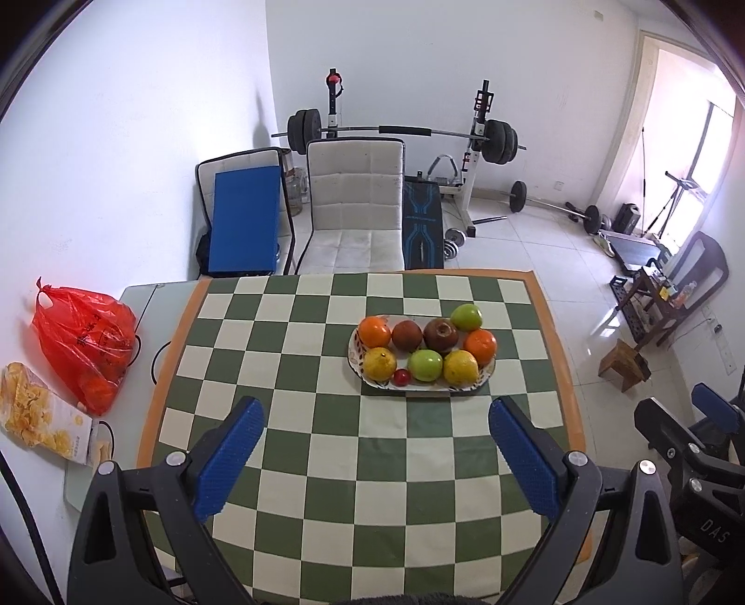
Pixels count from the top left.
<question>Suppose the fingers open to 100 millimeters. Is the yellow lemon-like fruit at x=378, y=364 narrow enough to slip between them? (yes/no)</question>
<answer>Yes</answer>
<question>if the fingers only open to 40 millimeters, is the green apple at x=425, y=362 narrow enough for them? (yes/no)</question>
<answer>No</answer>
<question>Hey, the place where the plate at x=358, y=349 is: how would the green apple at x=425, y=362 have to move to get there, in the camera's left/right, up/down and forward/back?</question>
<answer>114 millimeters to the left, 15 millimeters up and 54 millimeters forward</answer>
